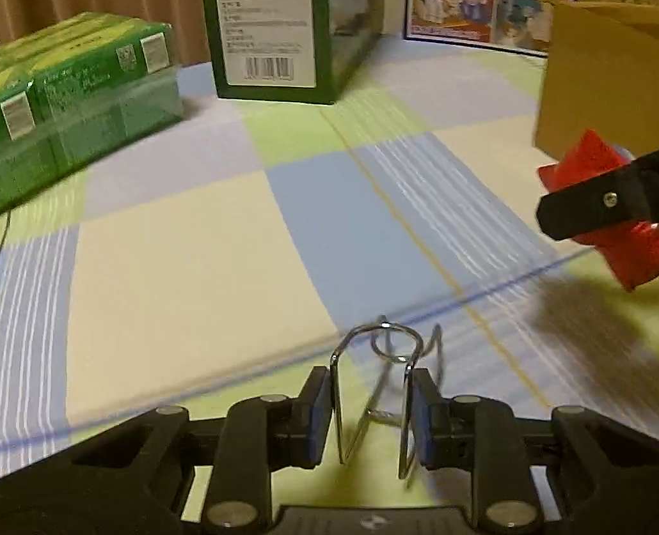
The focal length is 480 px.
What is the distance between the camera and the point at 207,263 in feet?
0.932

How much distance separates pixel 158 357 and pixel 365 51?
0.435m

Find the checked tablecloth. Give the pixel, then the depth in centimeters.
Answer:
(192, 263), 28.5 centimeters

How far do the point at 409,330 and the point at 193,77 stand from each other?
1.392ft

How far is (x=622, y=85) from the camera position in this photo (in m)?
0.263

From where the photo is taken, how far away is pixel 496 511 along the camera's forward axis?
0.197 feet

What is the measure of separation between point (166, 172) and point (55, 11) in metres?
1.062

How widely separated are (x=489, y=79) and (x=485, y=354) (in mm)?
374

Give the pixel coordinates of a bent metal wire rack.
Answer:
(407, 411)

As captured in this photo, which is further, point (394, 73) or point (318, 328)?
point (394, 73)

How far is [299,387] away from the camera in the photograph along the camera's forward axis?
21.9cm

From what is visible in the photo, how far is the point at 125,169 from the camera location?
0.368m

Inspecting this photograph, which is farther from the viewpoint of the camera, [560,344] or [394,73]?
[394,73]

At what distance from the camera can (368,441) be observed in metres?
0.197

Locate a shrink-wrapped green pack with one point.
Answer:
[33,111]

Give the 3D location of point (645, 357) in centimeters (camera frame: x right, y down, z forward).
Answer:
(16.9, 5.0, 21.3)

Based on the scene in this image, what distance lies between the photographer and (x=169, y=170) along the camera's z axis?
0.363m

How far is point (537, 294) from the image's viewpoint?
252mm

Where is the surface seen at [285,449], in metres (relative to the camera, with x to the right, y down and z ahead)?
(-0.011, 0.041, 0.103)

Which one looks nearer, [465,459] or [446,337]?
[465,459]

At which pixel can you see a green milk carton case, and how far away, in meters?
(283, 20), 0.386 meters
